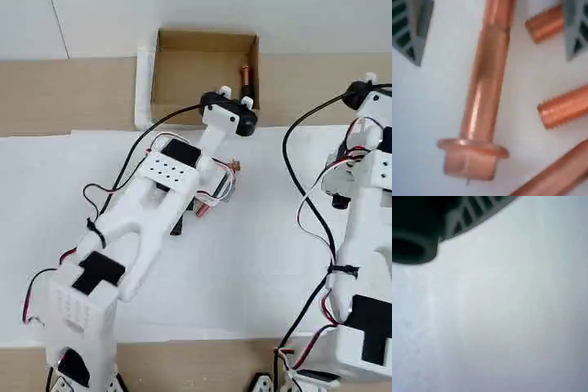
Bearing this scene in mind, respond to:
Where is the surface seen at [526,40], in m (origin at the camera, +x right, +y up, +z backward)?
(0.029, 0.046, -0.158)

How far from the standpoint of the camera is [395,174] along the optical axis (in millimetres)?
182

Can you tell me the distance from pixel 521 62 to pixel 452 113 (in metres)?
0.07

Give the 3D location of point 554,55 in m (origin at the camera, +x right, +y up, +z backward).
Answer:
(0.052, 0.034, -0.155)

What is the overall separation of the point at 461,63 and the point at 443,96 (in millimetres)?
33

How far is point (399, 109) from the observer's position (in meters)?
0.18

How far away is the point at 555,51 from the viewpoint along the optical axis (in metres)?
0.15

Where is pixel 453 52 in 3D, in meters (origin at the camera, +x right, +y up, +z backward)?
(-0.031, 0.038, -0.168)

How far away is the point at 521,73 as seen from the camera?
0.16 m

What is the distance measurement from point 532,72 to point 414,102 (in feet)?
0.34

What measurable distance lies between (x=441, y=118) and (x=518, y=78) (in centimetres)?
7.4

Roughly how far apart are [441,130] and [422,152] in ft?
0.09

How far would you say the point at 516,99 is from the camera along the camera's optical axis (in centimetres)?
16.3

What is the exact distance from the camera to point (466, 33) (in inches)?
6.54

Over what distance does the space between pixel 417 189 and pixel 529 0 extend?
7.39 inches

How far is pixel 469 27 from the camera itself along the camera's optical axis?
16.5cm

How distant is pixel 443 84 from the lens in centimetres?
17.0

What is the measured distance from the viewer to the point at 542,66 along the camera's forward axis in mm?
156
